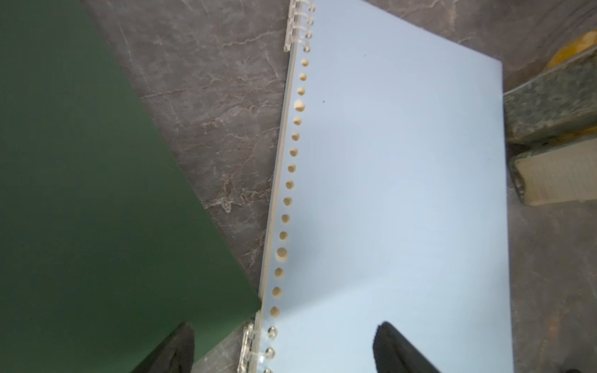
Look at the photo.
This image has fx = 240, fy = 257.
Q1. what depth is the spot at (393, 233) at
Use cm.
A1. The camera is 15.9 centimeters from the spot at (393, 233).

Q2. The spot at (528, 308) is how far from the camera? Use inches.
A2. Around 7.6 inches.

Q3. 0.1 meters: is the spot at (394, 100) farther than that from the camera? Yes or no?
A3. yes

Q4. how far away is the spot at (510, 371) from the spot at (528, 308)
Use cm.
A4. 4.8 centimeters

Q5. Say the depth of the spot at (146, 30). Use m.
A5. It's 0.139 meters away.

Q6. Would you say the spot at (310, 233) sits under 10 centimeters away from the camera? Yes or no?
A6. no

